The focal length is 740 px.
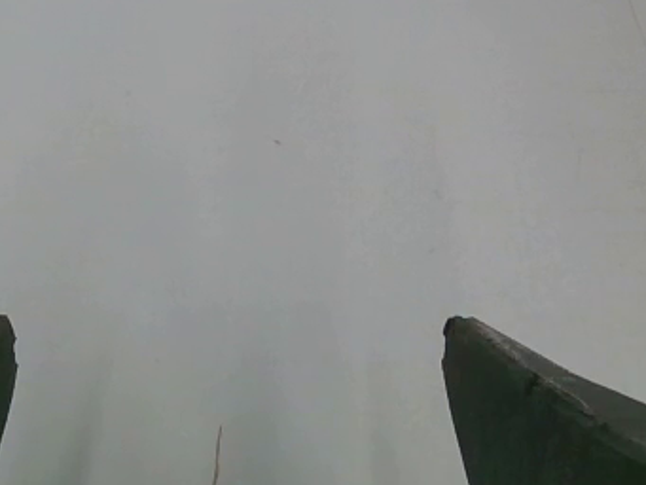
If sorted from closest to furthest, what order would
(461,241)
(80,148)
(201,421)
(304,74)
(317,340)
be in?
1. (201,421)
2. (317,340)
3. (461,241)
4. (80,148)
5. (304,74)

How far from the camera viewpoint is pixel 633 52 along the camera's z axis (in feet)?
1.193

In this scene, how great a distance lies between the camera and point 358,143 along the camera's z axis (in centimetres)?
32.3

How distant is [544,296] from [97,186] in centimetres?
18.1

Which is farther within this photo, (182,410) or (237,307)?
(237,307)

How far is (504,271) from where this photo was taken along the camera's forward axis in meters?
0.283

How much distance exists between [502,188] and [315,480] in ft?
0.472

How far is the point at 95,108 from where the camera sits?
334 millimetres

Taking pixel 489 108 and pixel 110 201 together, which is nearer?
pixel 110 201

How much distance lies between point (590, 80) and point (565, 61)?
0.61 inches

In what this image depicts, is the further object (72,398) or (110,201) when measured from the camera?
(110,201)

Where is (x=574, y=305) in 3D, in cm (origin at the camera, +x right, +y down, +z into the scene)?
(8.9, 2.3, 27.5)

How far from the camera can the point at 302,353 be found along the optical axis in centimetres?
25.9

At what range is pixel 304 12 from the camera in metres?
0.380

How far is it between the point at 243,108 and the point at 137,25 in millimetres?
86

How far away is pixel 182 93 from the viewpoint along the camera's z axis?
13.43 inches

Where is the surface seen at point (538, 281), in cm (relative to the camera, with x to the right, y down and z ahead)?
(7.8, 1.4, 28.1)

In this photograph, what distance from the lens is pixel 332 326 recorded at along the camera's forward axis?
26.6 cm

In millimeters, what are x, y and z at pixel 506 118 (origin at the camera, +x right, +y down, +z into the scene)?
(79, -54, 334)

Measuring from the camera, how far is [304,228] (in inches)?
11.55

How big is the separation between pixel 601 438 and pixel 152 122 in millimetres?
274

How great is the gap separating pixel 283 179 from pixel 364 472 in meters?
0.128

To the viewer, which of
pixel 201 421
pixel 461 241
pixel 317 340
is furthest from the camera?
pixel 461 241
